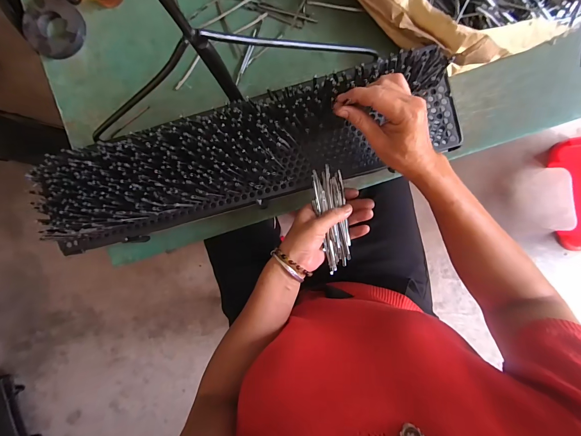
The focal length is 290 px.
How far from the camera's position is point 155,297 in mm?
1185

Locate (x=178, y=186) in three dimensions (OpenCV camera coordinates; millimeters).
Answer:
(-146, -41, 379)

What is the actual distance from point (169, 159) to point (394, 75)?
293 mm

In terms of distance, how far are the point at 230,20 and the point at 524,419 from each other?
2.033ft

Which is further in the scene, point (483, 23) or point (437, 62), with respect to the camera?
point (483, 23)

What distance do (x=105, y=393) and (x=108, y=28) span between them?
1.398 metres

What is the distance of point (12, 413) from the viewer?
3.937 ft

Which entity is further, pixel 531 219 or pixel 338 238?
pixel 531 219

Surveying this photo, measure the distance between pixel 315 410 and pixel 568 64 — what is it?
0.631 meters

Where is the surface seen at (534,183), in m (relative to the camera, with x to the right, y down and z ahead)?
(0.880, -0.126, 1.048)

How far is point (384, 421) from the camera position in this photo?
0.239m

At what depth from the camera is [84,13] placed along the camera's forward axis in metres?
0.501

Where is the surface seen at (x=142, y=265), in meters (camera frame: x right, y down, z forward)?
(-0.588, 0.187, 1.153)

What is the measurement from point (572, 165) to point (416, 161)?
1.044 m

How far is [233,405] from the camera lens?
32.9 centimetres

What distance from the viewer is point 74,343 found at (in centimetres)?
125.3

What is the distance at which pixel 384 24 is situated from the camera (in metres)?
0.445

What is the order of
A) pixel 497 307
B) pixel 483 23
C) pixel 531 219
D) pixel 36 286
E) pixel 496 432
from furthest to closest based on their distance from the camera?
pixel 36 286, pixel 531 219, pixel 483 23, pixel 497 307, pixel 496 432

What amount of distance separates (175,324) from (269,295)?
946mm

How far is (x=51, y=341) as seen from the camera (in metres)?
1.259

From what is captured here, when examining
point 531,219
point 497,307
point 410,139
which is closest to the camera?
point 410,139

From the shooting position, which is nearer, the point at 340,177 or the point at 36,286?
the point at 340,177

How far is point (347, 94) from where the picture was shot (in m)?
0.314
